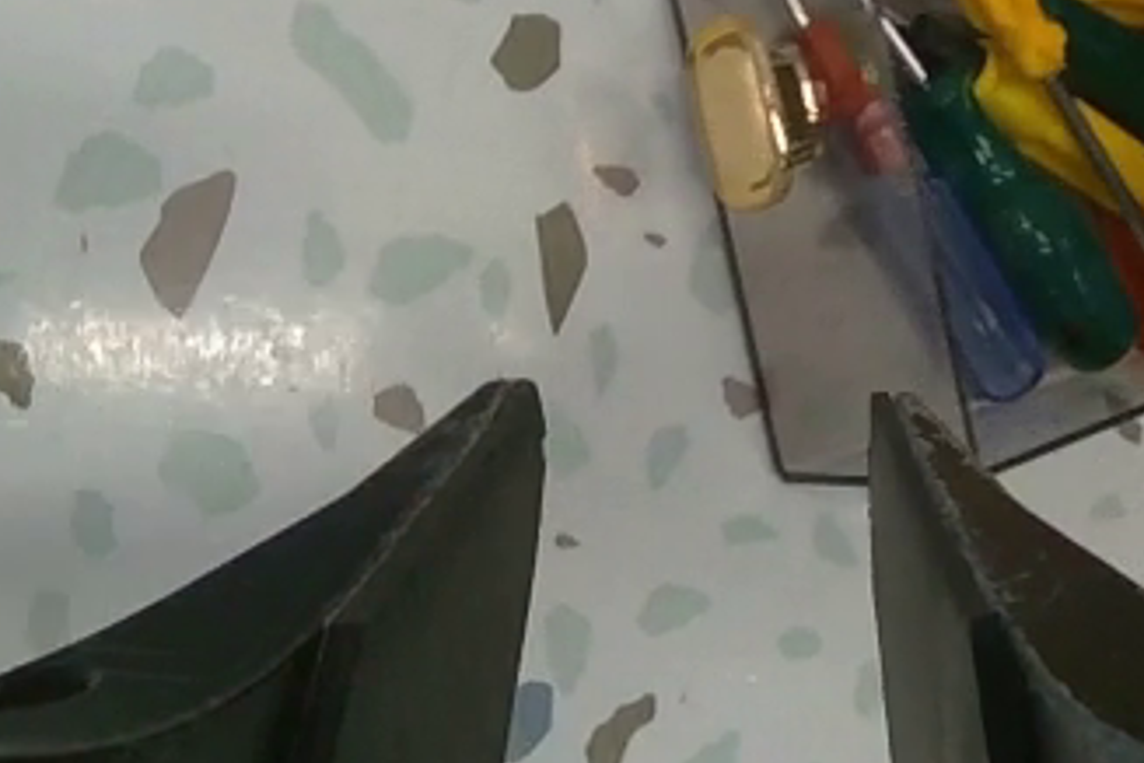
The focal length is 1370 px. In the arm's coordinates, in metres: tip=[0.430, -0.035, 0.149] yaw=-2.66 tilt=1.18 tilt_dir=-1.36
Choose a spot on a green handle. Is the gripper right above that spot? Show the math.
Green handle: at (1047, 250)
Spot straight below the gripper: (343, 474)
Error right in the image: about 0.157 m
Error up in the image: about 0.057 m
Image right, in the arm's axes = (cos(yaw), sin(yaw)) = (cos(-2.66), sin(-2.66)) = (-0.886, -0.463)
Image up, in the arm's axes = (-sin(yaw), cos(yaw)) = (0.463, -0.886)
Move = error right * image right + error up * image up = 0.157 * (-0.886, -0.463) + 0.057 * (0.463, -0.886) = (-0.113, -0.123) m
Target = tip + move = (0.430, -0.035) + (-0.113, -0.123) = (0.317, -0.158) m
Length of the move = sqrt((-0.113)^2 + (-0.123)^2) = 0.167 m
Lined up (within 0.02 m)? 0.167 >= 0.02, so no
